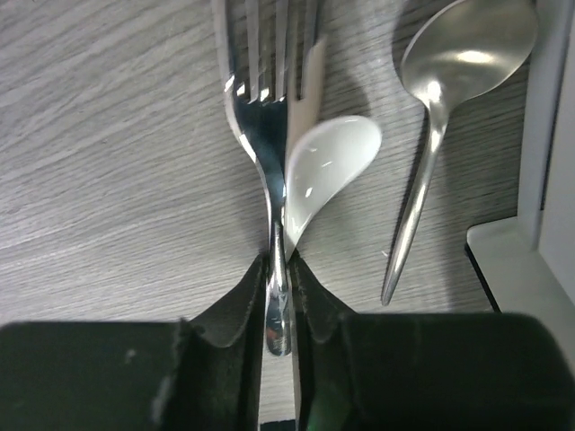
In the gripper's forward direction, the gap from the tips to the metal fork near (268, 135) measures 5 millimeters.
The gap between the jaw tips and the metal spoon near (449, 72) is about 93 millimeters.
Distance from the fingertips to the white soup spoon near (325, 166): 53 millimeters.
